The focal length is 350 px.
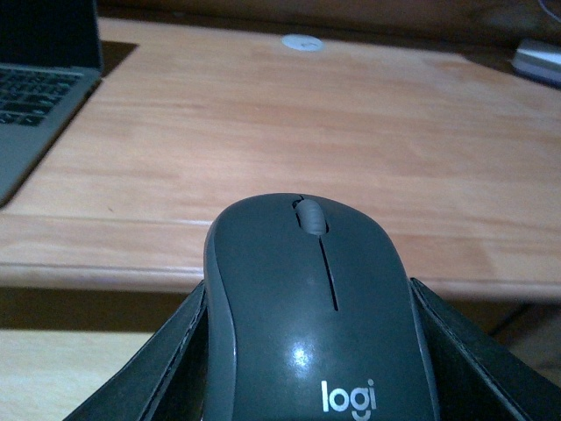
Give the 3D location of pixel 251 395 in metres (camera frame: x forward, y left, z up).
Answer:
(0.067, 0.006, -0.035)

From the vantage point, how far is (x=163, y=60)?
0.452 m

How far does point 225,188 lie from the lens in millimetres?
280

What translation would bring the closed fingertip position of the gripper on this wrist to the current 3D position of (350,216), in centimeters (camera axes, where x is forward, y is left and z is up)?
(0.5, -1.3, 2.2)

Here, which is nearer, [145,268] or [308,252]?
[308,252]

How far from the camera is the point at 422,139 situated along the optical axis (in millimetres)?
370

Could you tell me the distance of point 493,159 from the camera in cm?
35.7

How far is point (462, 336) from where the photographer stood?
7.4cm

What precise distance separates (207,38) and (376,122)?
0.312 metres

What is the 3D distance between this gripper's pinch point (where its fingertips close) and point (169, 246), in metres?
0.156

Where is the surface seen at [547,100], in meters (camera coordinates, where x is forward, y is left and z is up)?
(0.498, -0.384, 0.165)

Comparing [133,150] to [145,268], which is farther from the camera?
[133,150]

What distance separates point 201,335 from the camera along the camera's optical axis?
81 millimetres

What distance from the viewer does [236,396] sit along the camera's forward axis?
68 mm

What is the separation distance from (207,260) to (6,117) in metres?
0.316

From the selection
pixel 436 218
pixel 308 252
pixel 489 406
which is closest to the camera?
pixel 489 406

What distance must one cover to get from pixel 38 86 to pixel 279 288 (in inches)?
15.29

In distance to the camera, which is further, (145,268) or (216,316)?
(145,268)

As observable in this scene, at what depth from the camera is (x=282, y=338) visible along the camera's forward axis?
0.073 m

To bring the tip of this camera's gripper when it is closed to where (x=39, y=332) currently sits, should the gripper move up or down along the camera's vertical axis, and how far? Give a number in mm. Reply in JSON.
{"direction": "down", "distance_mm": 64}

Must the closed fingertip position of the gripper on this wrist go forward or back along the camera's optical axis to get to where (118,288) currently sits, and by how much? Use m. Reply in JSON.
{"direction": "forward", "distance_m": 0.118}

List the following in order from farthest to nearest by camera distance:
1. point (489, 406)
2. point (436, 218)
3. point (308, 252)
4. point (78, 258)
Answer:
point (436, 218)
point (78, 258)
point (308, 252)
point (489, 406)

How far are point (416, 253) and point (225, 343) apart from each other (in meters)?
0.207

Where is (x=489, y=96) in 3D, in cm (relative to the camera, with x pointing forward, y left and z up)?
(48.3, -29.1, 16.4)

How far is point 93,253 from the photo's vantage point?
22.3 centimetres

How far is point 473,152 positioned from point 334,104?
0.160 m
